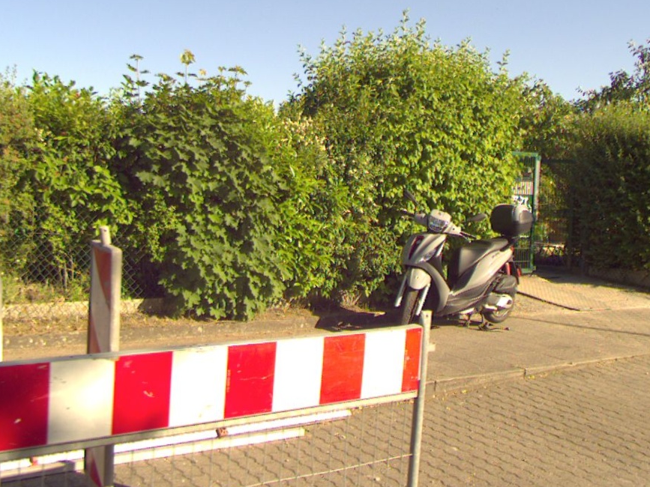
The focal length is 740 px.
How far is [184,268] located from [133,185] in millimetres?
875

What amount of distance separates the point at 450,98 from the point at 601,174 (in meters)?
4.74

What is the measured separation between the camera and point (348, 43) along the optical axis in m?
8.79

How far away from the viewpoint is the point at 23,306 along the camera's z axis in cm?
606

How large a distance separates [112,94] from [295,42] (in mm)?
2589

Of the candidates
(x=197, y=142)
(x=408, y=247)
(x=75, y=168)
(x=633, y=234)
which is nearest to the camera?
(x=75, y=168)

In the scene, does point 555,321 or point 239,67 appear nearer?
point 239,67

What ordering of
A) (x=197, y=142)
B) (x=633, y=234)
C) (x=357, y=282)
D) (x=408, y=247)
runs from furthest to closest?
(x=633, y=234)
(x=357, y=282)
(x=408, y=247)
(x=197, y=142)

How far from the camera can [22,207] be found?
20.0ft

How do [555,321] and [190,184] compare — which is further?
[555,321]

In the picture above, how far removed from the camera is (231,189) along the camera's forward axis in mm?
6799

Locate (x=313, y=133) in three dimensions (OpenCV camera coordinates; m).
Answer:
(-0.14, -1.08, 7.54)

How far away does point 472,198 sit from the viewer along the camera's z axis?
854 centimetres

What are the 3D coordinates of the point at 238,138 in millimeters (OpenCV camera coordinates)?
(-824, -945, 6822)

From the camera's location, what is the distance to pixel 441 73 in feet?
27.7

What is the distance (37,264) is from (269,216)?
2364 mm

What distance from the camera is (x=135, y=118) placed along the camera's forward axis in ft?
21.4

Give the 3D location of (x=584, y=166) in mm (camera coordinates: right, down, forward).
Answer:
(4118, -1190, 12262)

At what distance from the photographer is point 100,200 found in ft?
20.8

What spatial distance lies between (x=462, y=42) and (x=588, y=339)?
352cm

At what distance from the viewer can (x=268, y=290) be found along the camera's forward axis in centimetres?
730

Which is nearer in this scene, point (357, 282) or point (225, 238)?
point (225, 238)

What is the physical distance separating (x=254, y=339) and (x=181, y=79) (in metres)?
2.37
